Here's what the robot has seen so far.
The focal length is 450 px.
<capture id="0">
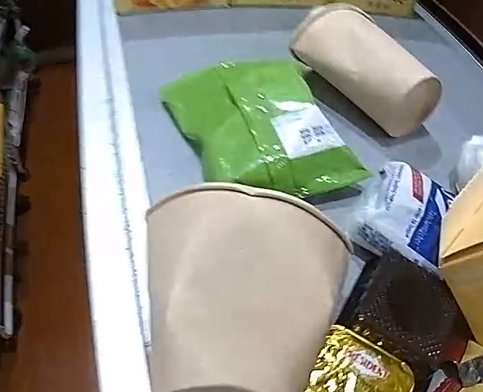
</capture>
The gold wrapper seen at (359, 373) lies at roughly 16.7 centimetres from the camera.
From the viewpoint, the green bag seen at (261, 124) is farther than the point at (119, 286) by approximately 5.7 centimetres.
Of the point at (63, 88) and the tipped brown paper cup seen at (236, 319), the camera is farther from the point at (63, 88).
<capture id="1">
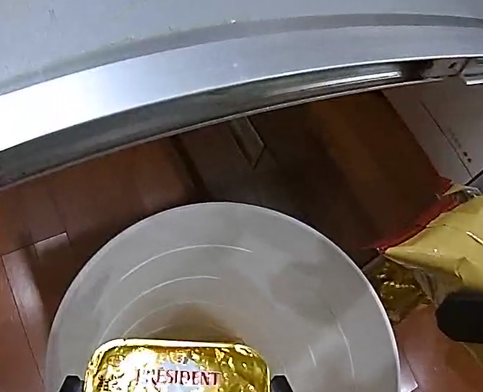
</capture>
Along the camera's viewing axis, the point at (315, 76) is 13.0 centimetres out.
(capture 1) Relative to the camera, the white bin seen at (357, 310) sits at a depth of 36.5 centimetres.
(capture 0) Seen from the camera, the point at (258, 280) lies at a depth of 15.7 centimetres.
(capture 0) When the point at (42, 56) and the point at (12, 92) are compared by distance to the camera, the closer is the point at (12, 92).
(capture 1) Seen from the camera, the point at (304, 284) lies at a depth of 40.0 centimetres.
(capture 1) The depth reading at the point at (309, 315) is 41.5 centimetres.
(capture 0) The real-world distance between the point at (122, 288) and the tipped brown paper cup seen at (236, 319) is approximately 5.8 centimetres.
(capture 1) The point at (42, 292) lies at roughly 75.7 centimetres from the camera.
